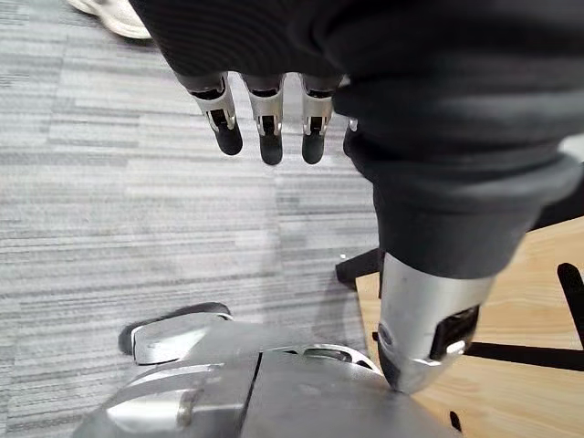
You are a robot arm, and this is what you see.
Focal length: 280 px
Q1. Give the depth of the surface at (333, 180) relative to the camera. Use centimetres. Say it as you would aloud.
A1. Seventy-three centimetres

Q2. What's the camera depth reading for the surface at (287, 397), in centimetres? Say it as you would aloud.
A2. Eleven centimetres

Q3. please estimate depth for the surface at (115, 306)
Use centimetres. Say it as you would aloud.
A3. Fifty-two centimetres

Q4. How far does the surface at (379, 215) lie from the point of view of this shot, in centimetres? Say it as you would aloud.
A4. Seven centimetres

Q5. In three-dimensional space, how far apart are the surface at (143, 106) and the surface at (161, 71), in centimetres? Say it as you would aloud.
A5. Eleven centimetres

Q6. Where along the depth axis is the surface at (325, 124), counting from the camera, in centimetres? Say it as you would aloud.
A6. Seventeen centimetres

